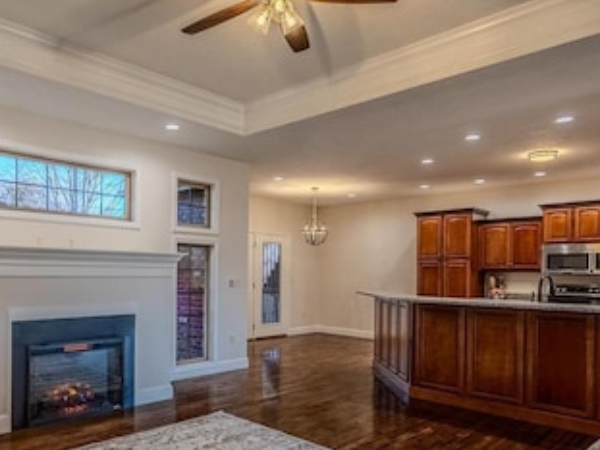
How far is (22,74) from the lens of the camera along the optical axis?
380 cm

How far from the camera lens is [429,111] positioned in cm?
489

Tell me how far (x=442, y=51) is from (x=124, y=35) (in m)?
2.44

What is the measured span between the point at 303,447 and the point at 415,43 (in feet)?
10.5

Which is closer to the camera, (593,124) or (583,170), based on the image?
(593,124)

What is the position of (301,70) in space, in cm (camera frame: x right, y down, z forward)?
(-1, -135, 461)

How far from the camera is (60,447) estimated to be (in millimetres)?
3371

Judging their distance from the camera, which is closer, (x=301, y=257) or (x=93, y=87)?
(x=93, y=87)

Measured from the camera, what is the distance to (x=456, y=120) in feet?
17.2

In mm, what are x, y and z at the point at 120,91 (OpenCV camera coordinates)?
(-1606, -1159, 4400)

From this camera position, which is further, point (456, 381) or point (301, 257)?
point (301, 257)

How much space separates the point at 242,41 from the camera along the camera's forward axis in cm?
404

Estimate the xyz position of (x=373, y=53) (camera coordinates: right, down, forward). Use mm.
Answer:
(568, -1378, 4312)

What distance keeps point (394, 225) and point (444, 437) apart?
6489mm

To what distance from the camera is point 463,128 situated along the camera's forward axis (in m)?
5.54

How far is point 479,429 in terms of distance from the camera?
13.7 feet

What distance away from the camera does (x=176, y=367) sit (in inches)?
229

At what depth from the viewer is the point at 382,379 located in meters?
5.90

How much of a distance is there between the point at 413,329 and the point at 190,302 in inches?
109

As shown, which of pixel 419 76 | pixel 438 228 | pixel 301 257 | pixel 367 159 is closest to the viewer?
pixel 419 76

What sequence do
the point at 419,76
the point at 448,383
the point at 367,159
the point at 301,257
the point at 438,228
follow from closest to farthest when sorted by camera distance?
1. the point at 419,76
2. the point at 448,383
3. the point at 367,159
4. the point at 438,228
5. the point at 301,257

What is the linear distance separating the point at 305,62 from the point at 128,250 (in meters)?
2.69

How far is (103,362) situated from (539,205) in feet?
23.5
